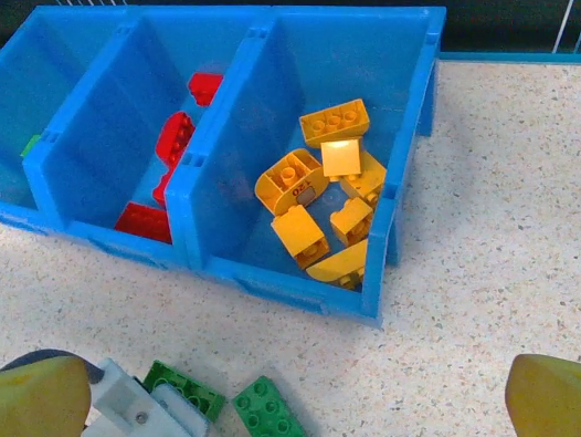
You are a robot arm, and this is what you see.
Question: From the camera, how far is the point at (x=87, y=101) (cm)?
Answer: Around 39.3 cm.

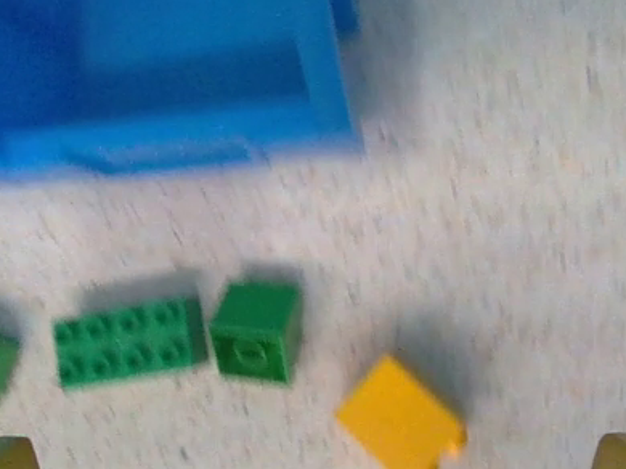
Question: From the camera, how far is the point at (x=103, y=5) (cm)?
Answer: Around 30.7 cm.

